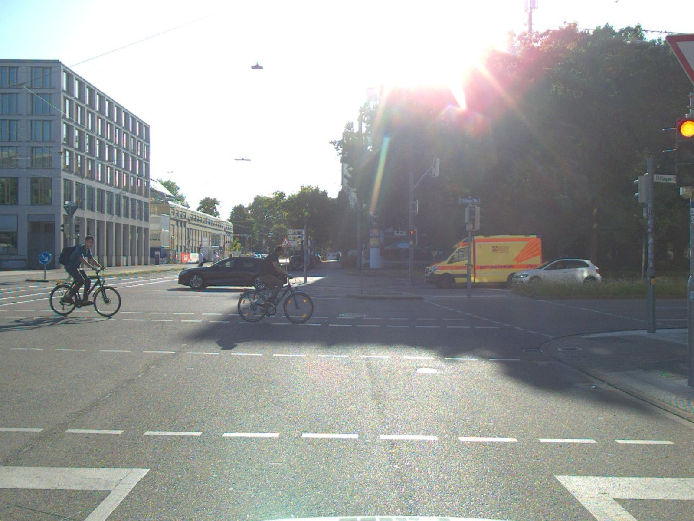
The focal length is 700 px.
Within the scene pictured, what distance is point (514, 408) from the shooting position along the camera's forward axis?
7.51 m

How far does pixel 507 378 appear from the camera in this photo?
31.1ft

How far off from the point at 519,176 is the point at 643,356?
31472 mm

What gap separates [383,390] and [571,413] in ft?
7.21

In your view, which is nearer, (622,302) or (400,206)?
(622,302)

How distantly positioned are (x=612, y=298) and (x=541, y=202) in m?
20.3

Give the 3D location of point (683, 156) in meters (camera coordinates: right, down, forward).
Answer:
(4.08, -1.20, 8.43)

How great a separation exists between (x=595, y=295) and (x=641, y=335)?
35.2ft

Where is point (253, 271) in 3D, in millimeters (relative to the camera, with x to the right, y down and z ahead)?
(-2214, 240, 16551)

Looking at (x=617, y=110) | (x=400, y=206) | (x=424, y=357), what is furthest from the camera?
(x=400, y=206)

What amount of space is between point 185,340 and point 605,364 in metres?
7.27

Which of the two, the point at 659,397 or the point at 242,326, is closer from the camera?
the point at 659,397

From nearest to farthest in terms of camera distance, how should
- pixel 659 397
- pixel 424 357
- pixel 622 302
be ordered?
pixel 659 397 < pixel 424 357 < pixel 622 302

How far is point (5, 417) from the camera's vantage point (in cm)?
679

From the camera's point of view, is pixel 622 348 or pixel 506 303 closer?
pixel 622 348

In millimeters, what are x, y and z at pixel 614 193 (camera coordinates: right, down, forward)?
(16408, -3879, 42649)

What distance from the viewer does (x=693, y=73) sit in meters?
8.56

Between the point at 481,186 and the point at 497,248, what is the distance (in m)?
6.99

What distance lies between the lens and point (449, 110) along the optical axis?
45.6 metres

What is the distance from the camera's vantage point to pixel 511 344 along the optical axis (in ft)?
43.3

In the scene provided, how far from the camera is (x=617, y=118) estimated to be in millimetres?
43059

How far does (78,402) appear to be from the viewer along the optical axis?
24.6 feet

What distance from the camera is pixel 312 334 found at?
14189mm
